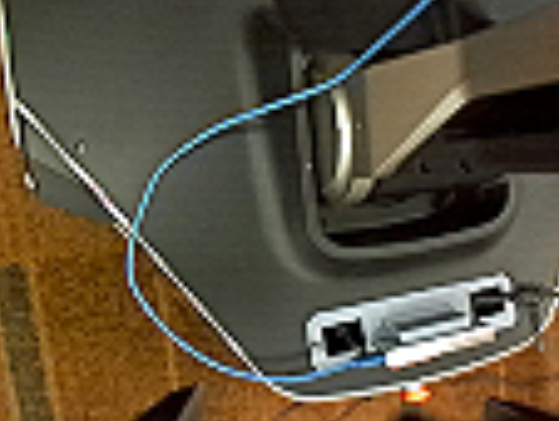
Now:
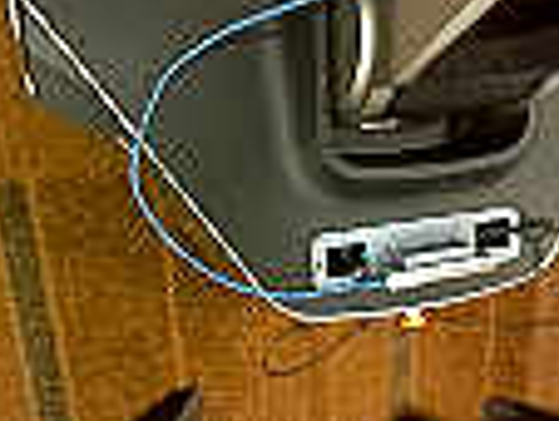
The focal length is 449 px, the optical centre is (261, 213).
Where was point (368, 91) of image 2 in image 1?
[350, 180]
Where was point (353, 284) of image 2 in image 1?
[350, 364]
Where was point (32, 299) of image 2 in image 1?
[31, 383]
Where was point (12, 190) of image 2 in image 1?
[12, 274]
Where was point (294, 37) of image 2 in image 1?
[278, 132]
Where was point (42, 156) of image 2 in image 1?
[42, 239]
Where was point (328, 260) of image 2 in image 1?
[325, 338]
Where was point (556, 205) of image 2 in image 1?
[547, 270]
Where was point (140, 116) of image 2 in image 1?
[136, 208]
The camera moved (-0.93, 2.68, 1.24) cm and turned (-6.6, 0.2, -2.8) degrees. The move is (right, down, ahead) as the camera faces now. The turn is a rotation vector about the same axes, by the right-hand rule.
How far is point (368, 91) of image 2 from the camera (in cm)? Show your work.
Same point in image 1: (350, 180)
Lens distortion: small
Corrected for the turn = (350, 180) rotated by (6.6, -0.2, 2.8) degrees = (352, 132)
Disparity in y = 132 - 91 = 41 px
Pixels from centre = 132 - 213 = -81 px
Depth = (focal length × move down - pixels from centre × move ahead) / disparity = (449 × 2.68 - (-81) × 1.24) / 41 = (1203.32 - (-100.44)) / 41 = 1303.76 / 41 = 31.8 cm
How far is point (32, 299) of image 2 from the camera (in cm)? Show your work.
Same point in image 1: (31, 383)
Lens distortion: small
Corrected for the turn = (31, 383) rotated by (6.6, -0.2, 2.8) degrees = (30, 315)
Disparity in y = 315 - 299 = 16 px
Pixels from centre = 315 - 213 = 102 px
Depth = (focal length × move down - pixels from centre × move ahead) / disparity = (449 × 2.68 - 102 × 1.24) / 16 = (1203.32 - 126.48) / 16 = 1076.84 / 16 = 67.3 cm
